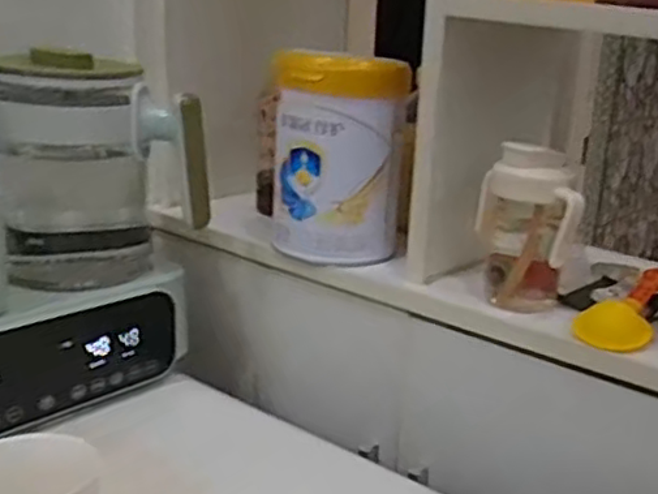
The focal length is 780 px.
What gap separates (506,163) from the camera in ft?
2.163

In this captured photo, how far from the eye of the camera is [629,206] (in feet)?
9.070

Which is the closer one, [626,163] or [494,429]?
[494,429]

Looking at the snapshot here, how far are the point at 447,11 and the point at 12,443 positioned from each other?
0.468 m

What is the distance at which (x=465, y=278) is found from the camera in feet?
2.472

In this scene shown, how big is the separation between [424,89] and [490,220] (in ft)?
0.438

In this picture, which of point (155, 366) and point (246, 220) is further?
point (246, 220)

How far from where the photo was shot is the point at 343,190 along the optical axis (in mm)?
763

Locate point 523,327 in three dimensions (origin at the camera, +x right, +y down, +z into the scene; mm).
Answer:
(169, 70, 660)

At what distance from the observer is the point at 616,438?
0.639 meters

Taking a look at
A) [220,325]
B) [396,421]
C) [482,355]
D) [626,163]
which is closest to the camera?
[482,355]

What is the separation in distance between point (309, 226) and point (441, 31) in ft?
0.745

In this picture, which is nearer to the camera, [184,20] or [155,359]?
[155,359]

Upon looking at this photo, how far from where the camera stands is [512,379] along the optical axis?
26.97 inches

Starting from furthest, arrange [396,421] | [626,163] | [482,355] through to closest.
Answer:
1. [626,163]
2. [396,421]
3. [482,355]

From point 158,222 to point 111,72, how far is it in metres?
0.233

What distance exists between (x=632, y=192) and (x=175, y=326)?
2335 mm

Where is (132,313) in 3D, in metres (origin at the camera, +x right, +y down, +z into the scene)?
(-0.177, 0.063, 0.760)

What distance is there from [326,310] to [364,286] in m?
0.061

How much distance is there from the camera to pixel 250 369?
35.80 inches

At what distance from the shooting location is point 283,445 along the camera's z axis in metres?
0.695

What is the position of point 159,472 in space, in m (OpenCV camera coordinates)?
(-0.134, 0.182, 0.653)

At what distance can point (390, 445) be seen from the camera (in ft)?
2.584
